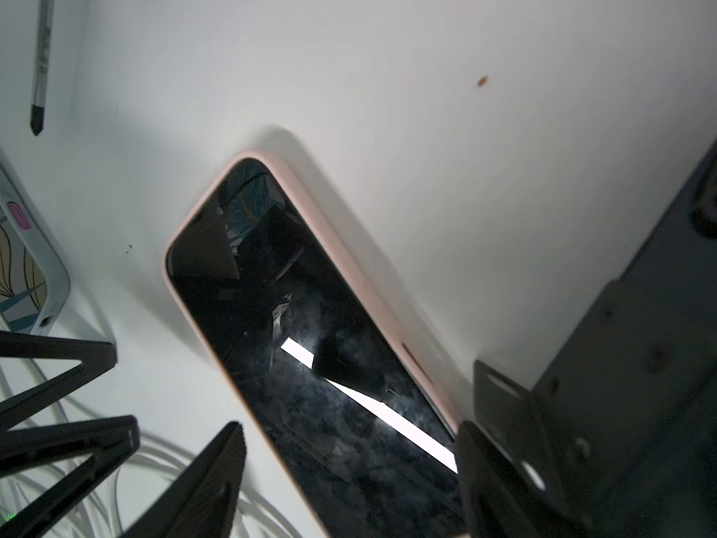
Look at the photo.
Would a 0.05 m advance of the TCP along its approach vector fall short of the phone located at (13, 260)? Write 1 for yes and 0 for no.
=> 1
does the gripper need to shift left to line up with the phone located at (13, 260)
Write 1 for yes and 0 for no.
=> 1
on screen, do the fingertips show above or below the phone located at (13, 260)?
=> below
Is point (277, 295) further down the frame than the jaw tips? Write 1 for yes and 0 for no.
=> 0
